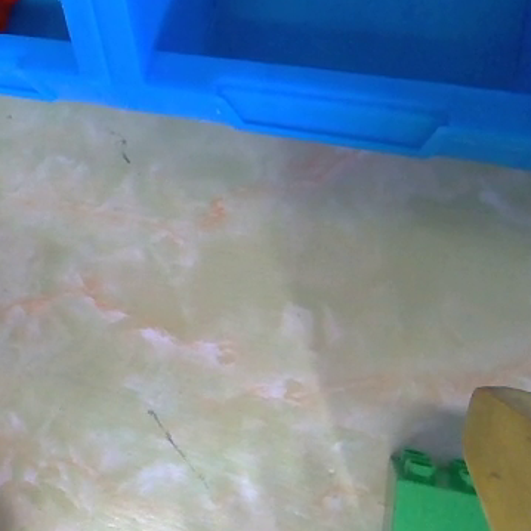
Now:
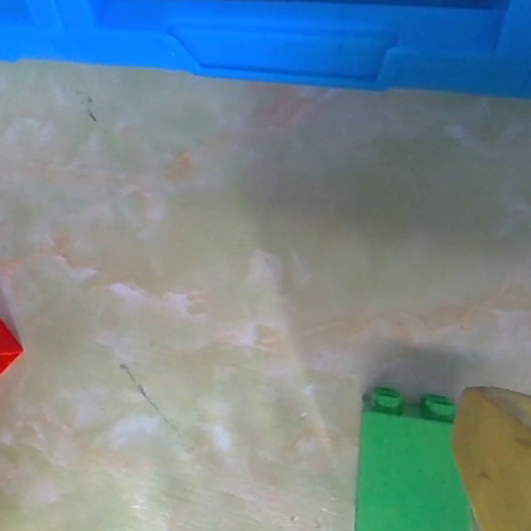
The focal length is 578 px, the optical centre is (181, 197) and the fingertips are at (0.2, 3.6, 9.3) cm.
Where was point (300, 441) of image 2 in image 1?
[328, 497]
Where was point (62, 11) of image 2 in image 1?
[111, 64]
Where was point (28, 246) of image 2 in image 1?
[58, 285]
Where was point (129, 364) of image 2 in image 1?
[157, 410]
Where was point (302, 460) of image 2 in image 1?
[329, 516]
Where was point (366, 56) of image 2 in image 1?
[412, 128]
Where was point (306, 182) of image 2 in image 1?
[340, 239]
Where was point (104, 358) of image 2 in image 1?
[132, 403]
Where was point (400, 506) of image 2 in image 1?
out of view
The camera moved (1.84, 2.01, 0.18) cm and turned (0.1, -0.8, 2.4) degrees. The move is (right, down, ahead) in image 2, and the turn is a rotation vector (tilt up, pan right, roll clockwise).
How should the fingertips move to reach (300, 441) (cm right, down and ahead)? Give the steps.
Same point in image 1: (328, 497)
Lens distortion: small
Without the rotation = (328, 497) rotated by (-0.1, 0.8, -2.4) degrees = (349, 493)
Shift in y = 493 - 441 = 52 px
Pixels from centre = 493 - 197 = 296 px
Depth = (focal length * move down - pixels from centre * move ahead) / shift = (578 * 2.01 - 296 * 0.18) / 52 = (1161.78 - 53.28) / 52 = 1108.5 / 52 = 21.3 cm
Right of the camera = (x - centre x) * depth / focal length = (300 - 181) * 21.3 / 578 = 4.4 cm
Down from the camera = (y - centre y) * depth / focal length = (441 - 197) * 21.3 / 578 = 9.0 cm
Offset = (right, down, depth) - fingertips = (4.4, 9.0, 21.3) - (0.2, 3.6, 9.3) = (4.2, 5.4, 12.0) cm
Between the fingers? no
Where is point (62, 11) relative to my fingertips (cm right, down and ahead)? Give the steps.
Same point in image 1: (111, 64)
Lens distortion: small
Without the rotation = (111, 64) rotated by (-0.1, 0.8, -2.4) degrees = (114, 68)
Shift in y = 68 - 11 = 57 px
Pixels from centre = 68 - 197 = -129 px
Depth = (focal length * move down - pixels from centre * move ahead) / shift = (578 * 2.01 - (-129) * 0.18) / 57 = (1161.78 - (-23.22)) / 57 = 1185 / 57 = 20.8 cm
Right of the camera = (x - centre x) * depth / focal length = (62 - 181) * 20.8 / 578 = -4.3 cm
Down from the camera = (y - centre y) * depth / focal length = (11 - 197) * 20.8 / 578 = -6.7 cm
Offset = (right, down, depth) - fingertips = (-4.3, -6.7, 20.8) - (0.2, 3.6, 9.3) = (-4.5, -10.3, 11.5) cm
Between the fingers? no
